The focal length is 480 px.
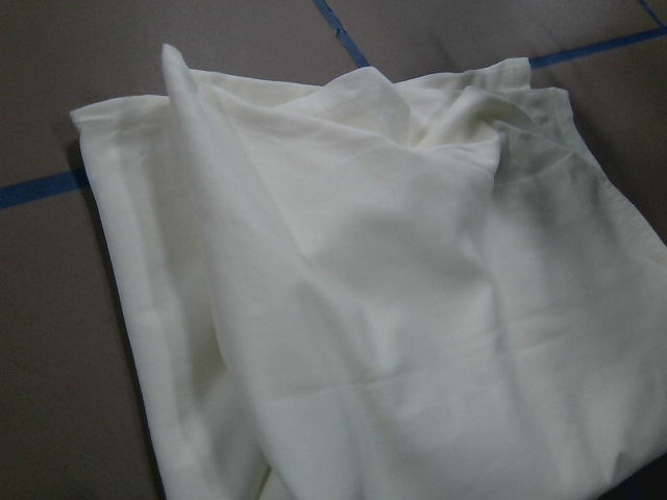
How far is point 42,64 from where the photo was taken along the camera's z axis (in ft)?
0.782

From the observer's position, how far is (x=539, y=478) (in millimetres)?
220

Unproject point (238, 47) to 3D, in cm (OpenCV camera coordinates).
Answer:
(-5.7, -12.3, 28.9)

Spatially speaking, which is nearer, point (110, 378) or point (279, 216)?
point (110, 378)

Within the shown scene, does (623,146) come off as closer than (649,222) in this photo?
No

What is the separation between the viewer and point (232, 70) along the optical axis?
0.280 meters

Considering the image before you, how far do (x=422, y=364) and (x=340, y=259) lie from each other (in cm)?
6.1

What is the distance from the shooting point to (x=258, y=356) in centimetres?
19.3

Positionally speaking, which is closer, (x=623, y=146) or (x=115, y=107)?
(x=115, y=107)

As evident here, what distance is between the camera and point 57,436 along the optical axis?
177 mm

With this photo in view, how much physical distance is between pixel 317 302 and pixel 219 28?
0.186 meters

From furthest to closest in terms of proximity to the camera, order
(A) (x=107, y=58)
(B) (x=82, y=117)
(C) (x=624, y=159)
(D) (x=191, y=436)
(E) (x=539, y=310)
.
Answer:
(C) (x=624, y=159) > (E) (x=539, y=310) > (A) (x=107, y=58) > (B) (x=82, y=117) > (D) (x=191, y=436)

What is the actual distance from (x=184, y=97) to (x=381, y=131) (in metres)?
0.112

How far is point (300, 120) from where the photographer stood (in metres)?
0.254

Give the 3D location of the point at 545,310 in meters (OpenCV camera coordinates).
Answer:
(0.121, 0.033, 0.278)

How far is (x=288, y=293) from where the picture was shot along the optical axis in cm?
20.5

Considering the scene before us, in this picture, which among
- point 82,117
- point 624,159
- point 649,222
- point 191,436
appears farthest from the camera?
point 624,159

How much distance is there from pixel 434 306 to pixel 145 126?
0.541 feet

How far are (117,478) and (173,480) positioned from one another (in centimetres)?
2.0

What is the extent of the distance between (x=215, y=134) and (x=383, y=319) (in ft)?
0.381

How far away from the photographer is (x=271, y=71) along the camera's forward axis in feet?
0.950

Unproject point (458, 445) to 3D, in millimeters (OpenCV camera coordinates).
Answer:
(53, 83, 209)

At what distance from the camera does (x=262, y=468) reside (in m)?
0.196
